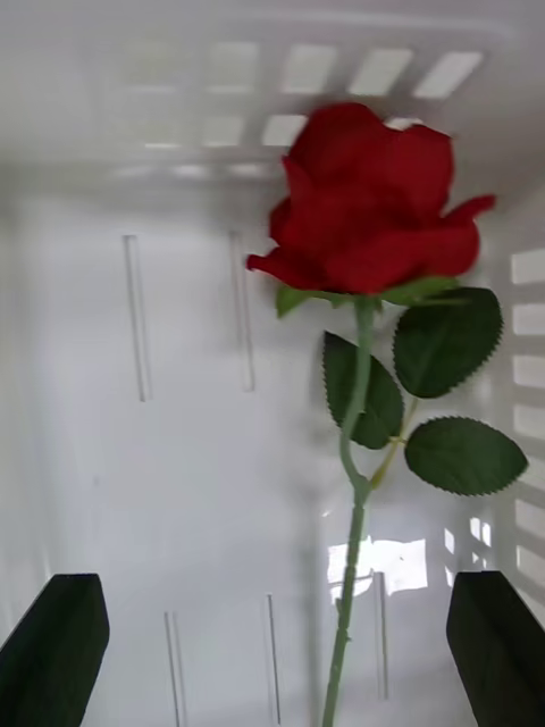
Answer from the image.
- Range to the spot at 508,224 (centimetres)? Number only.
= 22
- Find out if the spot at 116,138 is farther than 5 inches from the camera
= yes
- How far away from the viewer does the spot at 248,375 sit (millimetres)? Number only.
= 209
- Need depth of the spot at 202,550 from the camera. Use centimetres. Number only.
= 21
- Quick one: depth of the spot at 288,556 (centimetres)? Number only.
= 22
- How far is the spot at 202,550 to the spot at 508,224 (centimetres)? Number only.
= 22
